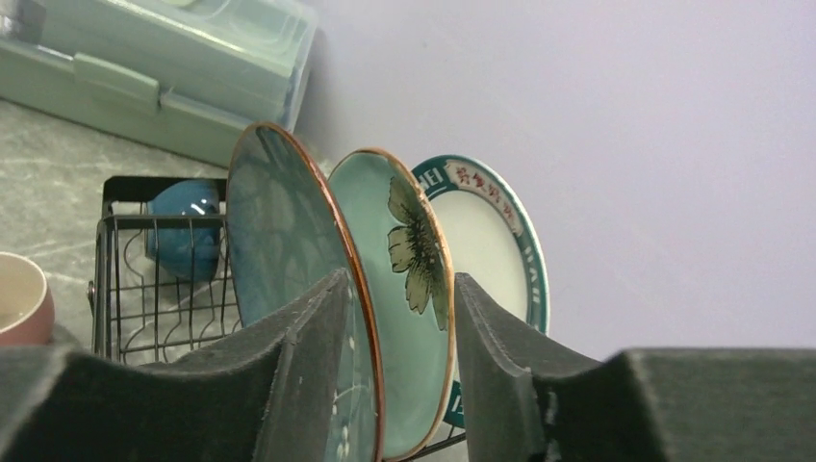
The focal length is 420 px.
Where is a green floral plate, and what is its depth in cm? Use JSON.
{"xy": [375, 187], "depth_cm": 28.1}
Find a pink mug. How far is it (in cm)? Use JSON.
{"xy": [26, 283], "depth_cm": 39.2}
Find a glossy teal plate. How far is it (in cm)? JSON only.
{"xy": [287, 231], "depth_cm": 24.9}
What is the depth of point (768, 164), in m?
0.433
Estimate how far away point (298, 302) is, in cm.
11.0
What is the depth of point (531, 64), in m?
0.520
